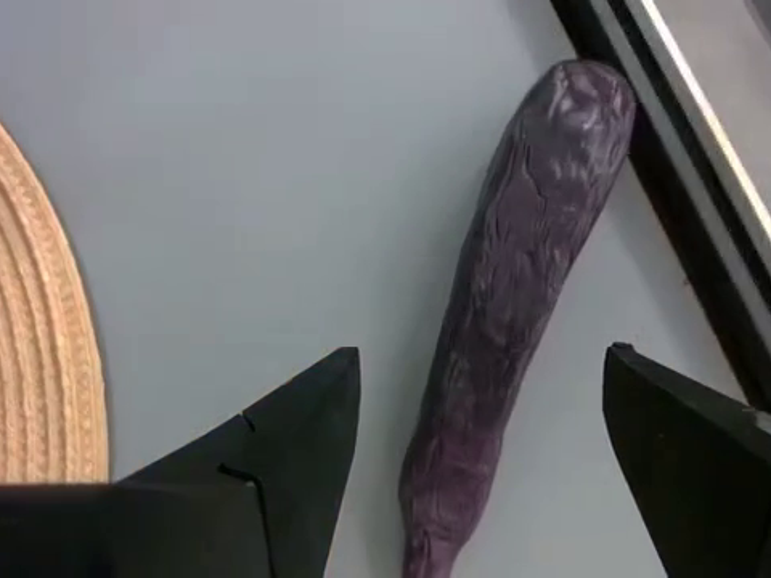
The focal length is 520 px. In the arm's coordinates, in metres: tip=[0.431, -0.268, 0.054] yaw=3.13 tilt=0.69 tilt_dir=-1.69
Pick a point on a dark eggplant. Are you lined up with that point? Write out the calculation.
Dark eggplant: pixel (514, 289)
Where the gripper would land, going straight down: (473, 390)
Offset right in the picture ≈ 0.011 m
Offset up in the picture ≈ 0.026 m
Picture right, in the arm's axes = (cos(yaw), sin(yaw)) = (cos(3.13), sin(3.13)) = (-1.000, 0.012)
Picture up, in the arm's axes = (-sin(yaw), cos(yaw)) = (-0.012, -1.000)
Move = offset right * picture right + offset up * picture up = 0.011 * (-1.000, 0.012) + 0.026 * (-0.012, -1.000) = (-0.011, -0.026) m
Target = tip + move = (0.431, -0.268) + (-0.011, -0.026) = (0.420, -0.294) m
Distance to move = sqrt((-0.011)^2 + (-0.026)^2) = 0.028 m
Lined up (within 0.02 m)? 0.028 >= 0.02, so no
